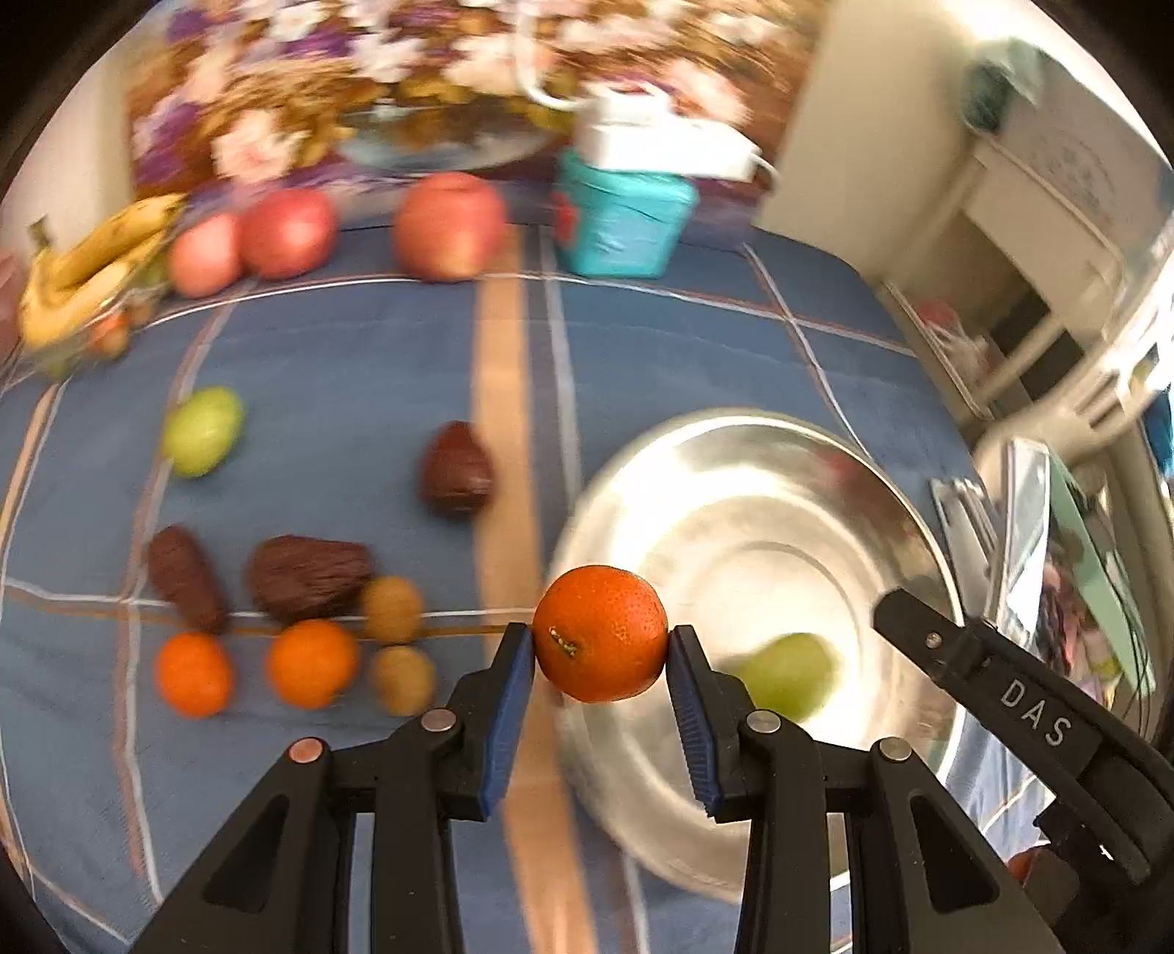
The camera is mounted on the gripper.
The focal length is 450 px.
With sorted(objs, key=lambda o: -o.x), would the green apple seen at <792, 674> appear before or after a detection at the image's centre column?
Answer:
before
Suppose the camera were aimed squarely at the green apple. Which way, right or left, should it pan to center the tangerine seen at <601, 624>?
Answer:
left
